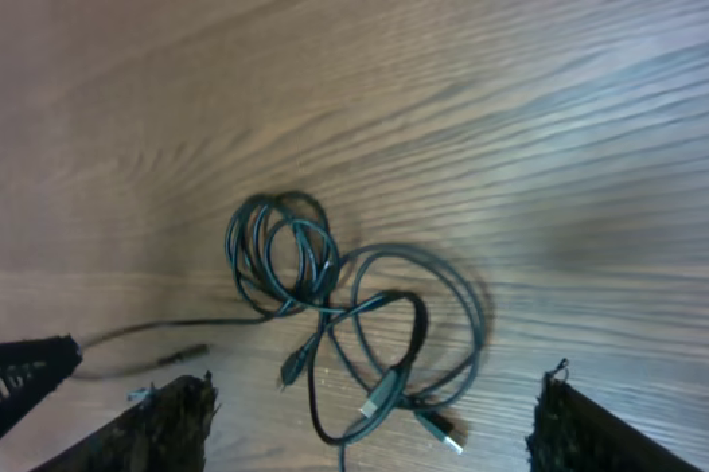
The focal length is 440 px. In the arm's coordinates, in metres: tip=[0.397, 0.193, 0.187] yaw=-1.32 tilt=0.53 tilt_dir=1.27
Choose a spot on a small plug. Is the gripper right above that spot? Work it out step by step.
Small plug: pixel (437, 424)
Where the gripper would land: (523, 250)
Gap right in the picture ≈ -0.053 m
Gap up in the picture ≈ -0.133 m
Picture right, in the arm's axes = (cos(yaw), sin(yaw)) = (cos(-1.32), sin(-1.32)) = (0.248, -0.969)
Picture up, in the arm's axes = (-sin(yaw), cos(yaw)) = (0.969, 0.248)
Move = gap right · picture right + gap up · picture up = -0.053 · (0.248, -0.969) + (-0.133) · (0.969, 0.248) = (-0.142, 0.018) m
Target = tip + move = (0.397, 0.193) + (-0.142, 0.018) = (0.255, 0.211) m
Length of the move = √((-0.142)² + 0.018²) = 0.143 m
Lined up (within 0.02 m)? 0.143 ≥ 0.02, so no
